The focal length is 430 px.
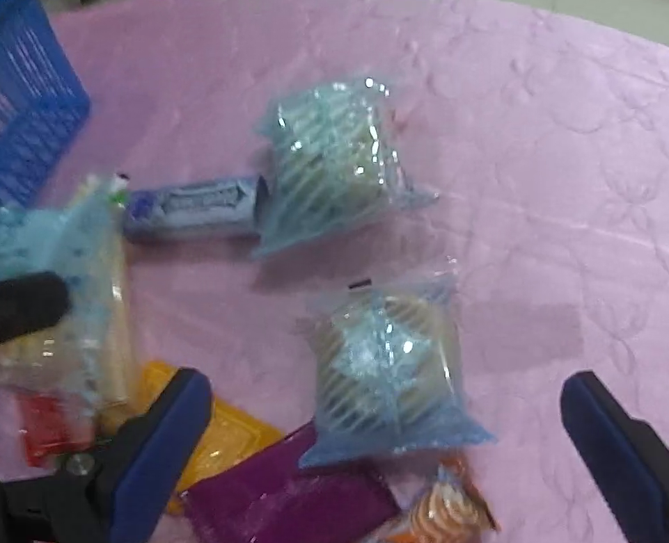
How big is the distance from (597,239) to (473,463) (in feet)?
0.371

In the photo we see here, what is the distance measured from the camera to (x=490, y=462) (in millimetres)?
142

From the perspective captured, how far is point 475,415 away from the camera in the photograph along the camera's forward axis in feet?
0.493

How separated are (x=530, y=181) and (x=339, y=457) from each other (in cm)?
14.9

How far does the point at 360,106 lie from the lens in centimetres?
17.3

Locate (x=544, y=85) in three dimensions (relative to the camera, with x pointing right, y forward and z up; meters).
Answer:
(0.119, 0.207, 0.108)

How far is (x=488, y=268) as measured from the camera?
0.565 ft

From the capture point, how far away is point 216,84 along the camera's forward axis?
0.836 feet

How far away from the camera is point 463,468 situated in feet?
0.435

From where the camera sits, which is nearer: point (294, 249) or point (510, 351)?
point (510, 351)

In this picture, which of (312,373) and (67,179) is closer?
(312,373)

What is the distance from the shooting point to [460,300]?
0.556 ft

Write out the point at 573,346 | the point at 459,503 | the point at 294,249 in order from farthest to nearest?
the point at 294,249 > the point at 573,346 > the point at 459,503

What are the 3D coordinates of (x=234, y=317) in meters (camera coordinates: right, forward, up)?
(-0.045, 0.186, -0.021)

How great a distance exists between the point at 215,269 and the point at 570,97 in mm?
213

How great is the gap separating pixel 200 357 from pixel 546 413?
14.7cm

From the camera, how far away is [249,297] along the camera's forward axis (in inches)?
7.44

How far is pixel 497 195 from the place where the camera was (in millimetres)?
185

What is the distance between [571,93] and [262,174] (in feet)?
0.593

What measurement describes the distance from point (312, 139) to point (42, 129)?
20.8 centimetres

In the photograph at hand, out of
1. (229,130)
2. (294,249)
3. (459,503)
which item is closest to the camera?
(459,503)

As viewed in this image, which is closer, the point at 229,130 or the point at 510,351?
the point at 510,351

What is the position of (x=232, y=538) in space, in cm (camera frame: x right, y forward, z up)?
(-4.0, 13.2, -9.8)
